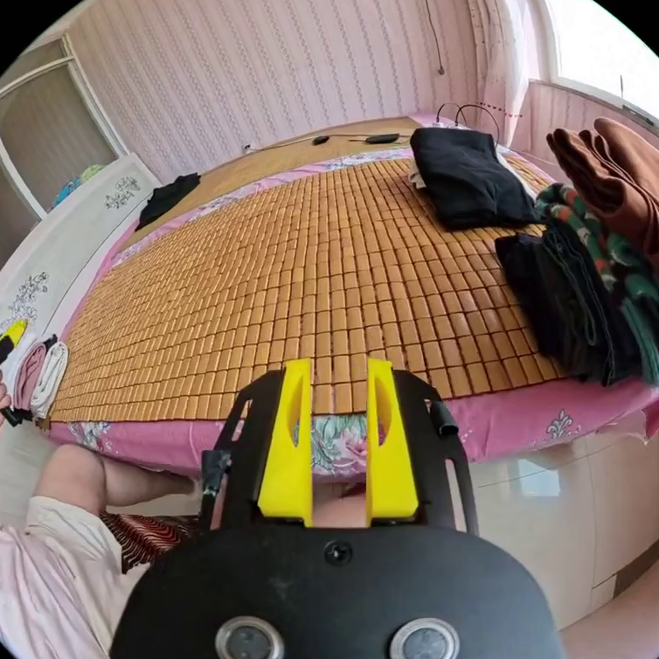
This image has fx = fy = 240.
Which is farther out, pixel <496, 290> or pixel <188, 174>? Pixel <188, 174> lies farther out.
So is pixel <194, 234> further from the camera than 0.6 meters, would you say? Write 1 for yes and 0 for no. 1
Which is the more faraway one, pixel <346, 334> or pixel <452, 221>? It would be pixel <452, 221>.
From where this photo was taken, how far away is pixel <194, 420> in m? Close to 0.315 meters.
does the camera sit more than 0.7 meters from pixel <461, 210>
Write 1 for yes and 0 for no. 0
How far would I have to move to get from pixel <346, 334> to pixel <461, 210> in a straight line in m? My estimate is 0.334 meters.
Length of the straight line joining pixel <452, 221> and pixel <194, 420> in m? roughly 0.558 meters
